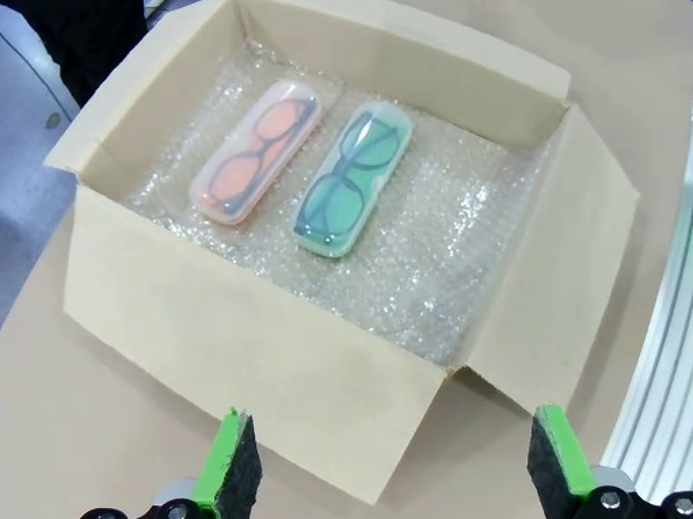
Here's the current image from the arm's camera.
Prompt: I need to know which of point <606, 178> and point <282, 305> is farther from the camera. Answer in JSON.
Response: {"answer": "point <606, 178>"}

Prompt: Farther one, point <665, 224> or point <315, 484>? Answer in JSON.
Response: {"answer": "point <665, 224>"}

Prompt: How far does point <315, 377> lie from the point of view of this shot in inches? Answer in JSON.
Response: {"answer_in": 13.3}

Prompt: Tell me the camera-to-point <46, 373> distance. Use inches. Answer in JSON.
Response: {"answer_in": 16.7}

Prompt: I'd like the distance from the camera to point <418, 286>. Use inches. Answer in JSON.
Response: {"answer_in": 16.4}

